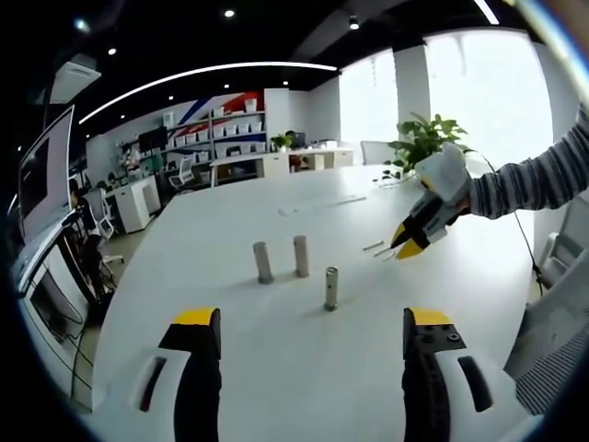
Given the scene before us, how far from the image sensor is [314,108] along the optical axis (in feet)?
15.60

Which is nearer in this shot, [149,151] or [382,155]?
[382,155]

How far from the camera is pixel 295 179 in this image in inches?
38.34

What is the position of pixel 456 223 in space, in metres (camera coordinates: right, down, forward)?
(0.427, -0.005, 0.435)

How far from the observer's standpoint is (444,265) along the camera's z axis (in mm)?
287

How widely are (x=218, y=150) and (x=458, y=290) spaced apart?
5.12 metres

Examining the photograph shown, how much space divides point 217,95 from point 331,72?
3001 mm

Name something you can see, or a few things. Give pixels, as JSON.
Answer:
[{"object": "striped sleeve", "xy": [525, 180]}]

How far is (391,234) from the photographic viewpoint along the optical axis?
1.341ft

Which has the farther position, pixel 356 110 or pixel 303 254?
pixel 356 110

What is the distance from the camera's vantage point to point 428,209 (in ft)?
0.90

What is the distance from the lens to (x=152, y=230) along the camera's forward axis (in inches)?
19.23

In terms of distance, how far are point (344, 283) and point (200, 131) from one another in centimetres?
525.6

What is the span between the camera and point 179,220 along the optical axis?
21.66 inches

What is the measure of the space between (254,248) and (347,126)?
424.7 centimetres

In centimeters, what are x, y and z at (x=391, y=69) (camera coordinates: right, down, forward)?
(140.6, -257.9, 223.2)

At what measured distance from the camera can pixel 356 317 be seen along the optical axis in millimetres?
220
